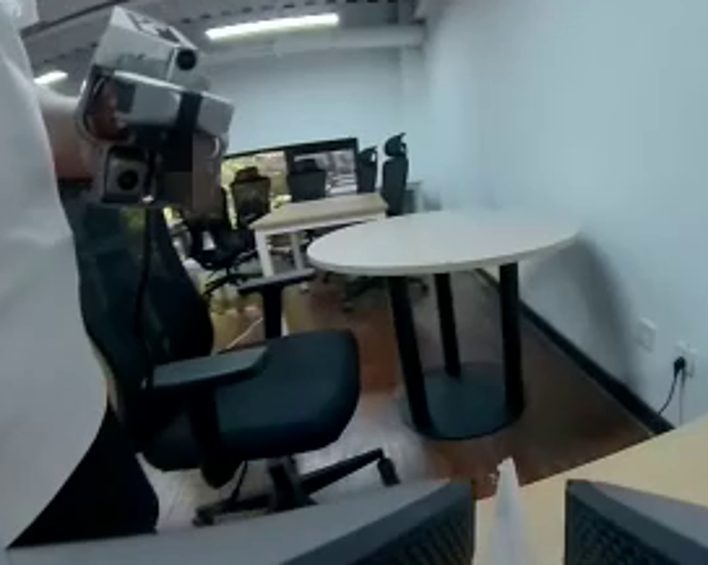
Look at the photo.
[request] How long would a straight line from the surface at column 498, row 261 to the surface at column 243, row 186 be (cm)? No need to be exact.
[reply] 479
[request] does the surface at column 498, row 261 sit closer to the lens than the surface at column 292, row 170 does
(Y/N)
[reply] Y.
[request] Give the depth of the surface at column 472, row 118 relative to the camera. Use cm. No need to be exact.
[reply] 280
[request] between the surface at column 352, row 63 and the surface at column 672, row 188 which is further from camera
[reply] surface at column 352, row 63
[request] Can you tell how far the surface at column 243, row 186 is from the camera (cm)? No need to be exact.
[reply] 527
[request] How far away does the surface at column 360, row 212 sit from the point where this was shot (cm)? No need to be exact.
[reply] 248
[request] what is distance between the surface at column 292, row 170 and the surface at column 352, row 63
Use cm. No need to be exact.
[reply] 164
